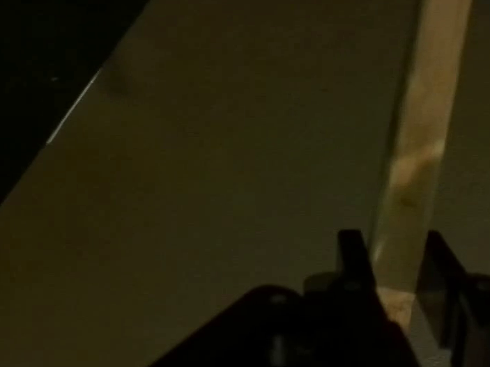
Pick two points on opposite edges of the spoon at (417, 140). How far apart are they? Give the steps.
True size ≈ 1.5 cm
Opposite edges: (394, 136), (445, 146)
Size in pixels = √((445 - 394)² + (146 - 136)²) = 52 px
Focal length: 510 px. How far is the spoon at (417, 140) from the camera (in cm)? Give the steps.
Depth = focal length × true size / size in pixels = 510 × 1.5 / 52 = 14.7 cm
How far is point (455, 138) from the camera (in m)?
0.398
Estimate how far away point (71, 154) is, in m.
0.533
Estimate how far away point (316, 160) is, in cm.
46.6
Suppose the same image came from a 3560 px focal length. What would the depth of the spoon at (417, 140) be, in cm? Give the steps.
Depth = focal length × true size / size in pixels = 3560 × 1.5 / 52 = 102.7 cm
